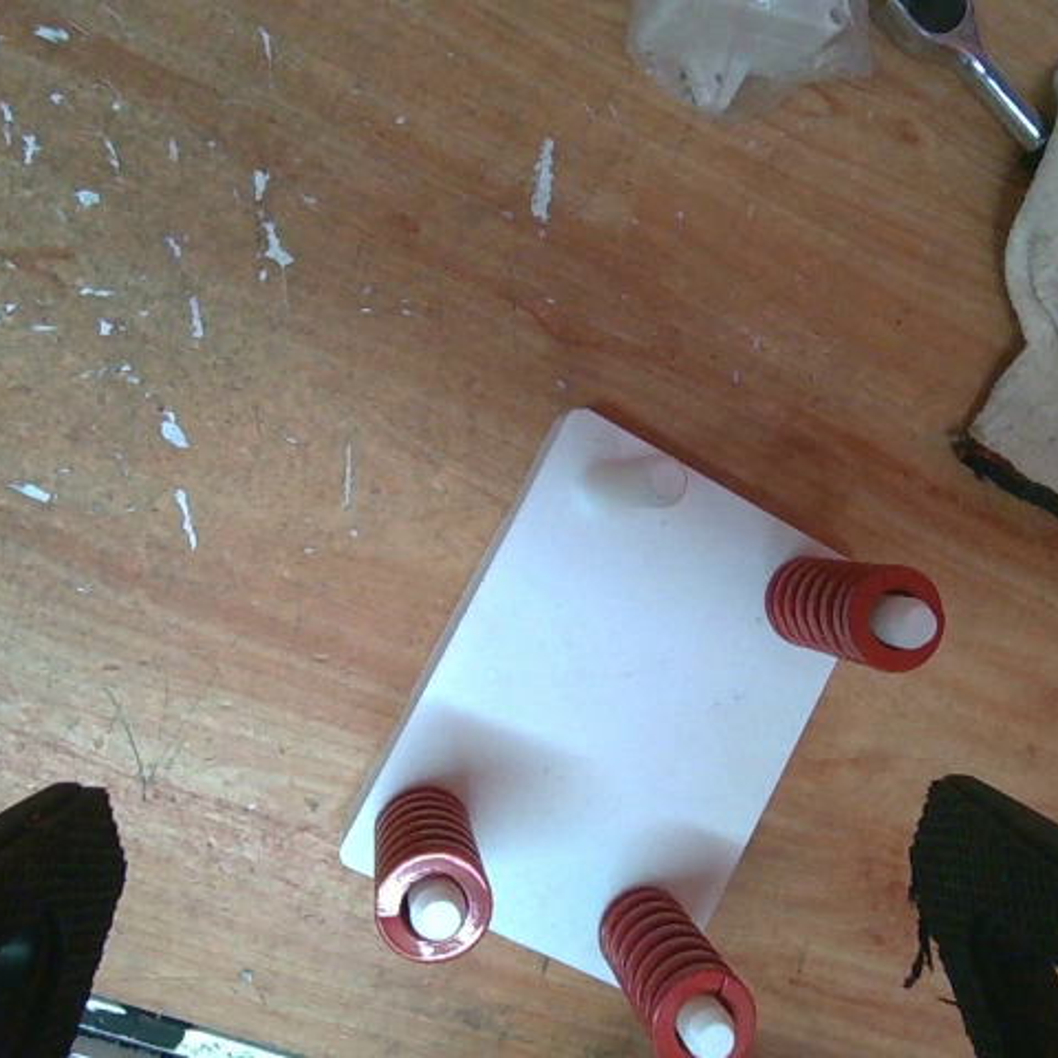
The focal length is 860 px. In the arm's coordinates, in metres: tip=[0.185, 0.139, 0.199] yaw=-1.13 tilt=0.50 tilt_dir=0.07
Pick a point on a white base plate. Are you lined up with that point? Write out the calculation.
White base plate: pixel (611, 706)
Going straight down, the gripper lands at: (414, 627)
Gap right in the image ~ 0.062 m
Gap up in the image ~ -0.026 m
Image right, in the arm's axes = (cos(yaw), sin(yaw)) = (cos(-1.13), sin(-1.13)) = (0.427, -0.904)
Image up, in the arm's axes = (-sin(yaw), cos(yaw)) = (0.904, 0.427)
Move = gap right * image right + gap up * image up = 0.062 * (0.427, -0.904) + (-0.026) * (0.904, 0.427) = (0.003, -0.067) m
New position = tip + move = (0.185, 0.139) + (0.003, -0.067) = (0.188, 0.072) m
Distance to move = sqrt(0.003**2 + (-0.067)**2) = 0.067 m
Lined up (within 0.02 m)? 0.067 >= 0.02, so no
